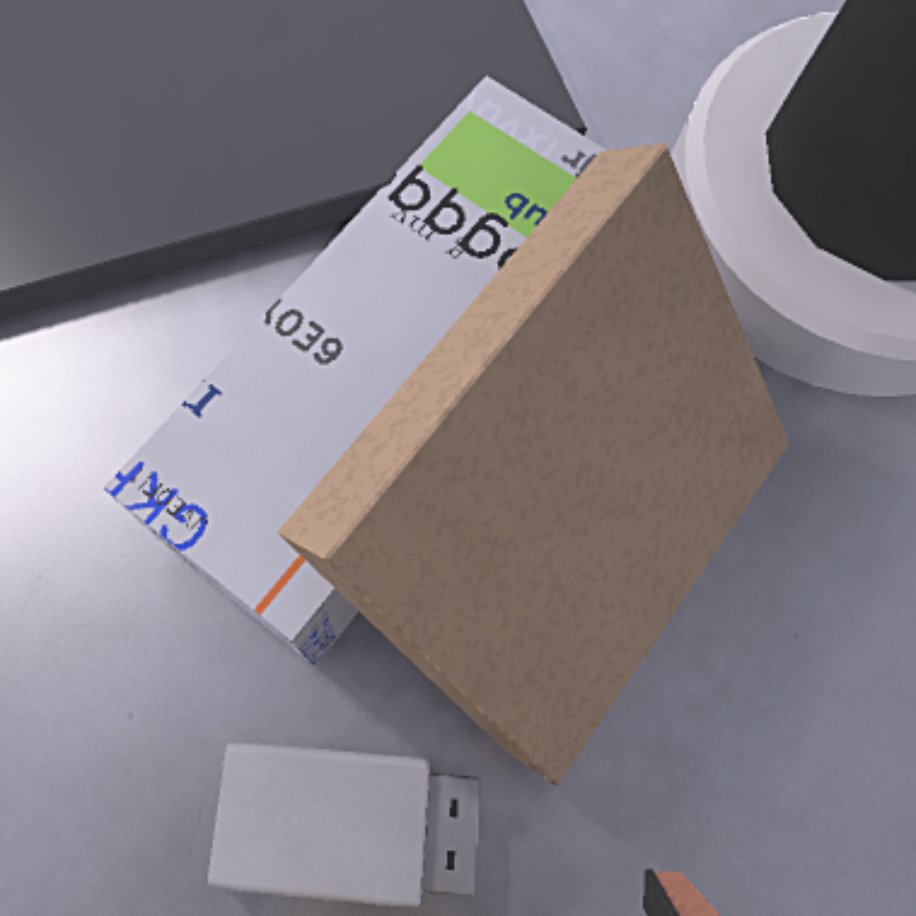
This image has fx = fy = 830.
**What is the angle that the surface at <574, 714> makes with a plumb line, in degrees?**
44

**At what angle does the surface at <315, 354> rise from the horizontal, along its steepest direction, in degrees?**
0

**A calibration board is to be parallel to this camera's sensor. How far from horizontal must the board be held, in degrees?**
20

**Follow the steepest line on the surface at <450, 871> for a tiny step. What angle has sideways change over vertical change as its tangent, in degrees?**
90

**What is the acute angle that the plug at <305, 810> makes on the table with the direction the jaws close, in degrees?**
5

